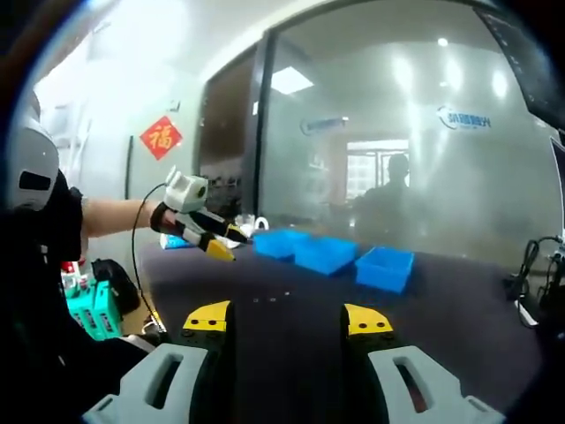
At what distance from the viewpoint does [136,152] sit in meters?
1.179

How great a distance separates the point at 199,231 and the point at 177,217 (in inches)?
2.04

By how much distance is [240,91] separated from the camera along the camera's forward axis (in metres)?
1.204

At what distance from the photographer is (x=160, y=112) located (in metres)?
1.251

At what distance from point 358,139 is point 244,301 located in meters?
0.706

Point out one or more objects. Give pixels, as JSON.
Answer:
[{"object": "green box", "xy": [88, 309]}, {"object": "bins", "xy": [327, 253]}]

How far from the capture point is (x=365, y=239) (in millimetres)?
717

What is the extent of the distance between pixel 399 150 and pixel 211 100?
5.827 ft

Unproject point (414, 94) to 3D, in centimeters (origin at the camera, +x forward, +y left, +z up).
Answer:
(49.2, -48.0, 47.9)

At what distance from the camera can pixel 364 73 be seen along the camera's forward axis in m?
0.602

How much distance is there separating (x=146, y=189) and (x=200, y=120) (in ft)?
2.873

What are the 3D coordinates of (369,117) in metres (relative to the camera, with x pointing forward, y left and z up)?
(0.636, -0.318, 0.410)

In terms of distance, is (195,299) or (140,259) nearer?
(195,299)

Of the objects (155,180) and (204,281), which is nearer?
(204,281)

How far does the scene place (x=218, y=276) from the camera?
1.282 ft

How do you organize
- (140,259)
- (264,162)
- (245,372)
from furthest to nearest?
(264,162) > (140,259) > (245,372)

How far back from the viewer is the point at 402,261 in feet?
1.374

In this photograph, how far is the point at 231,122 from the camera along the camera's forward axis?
1.295m
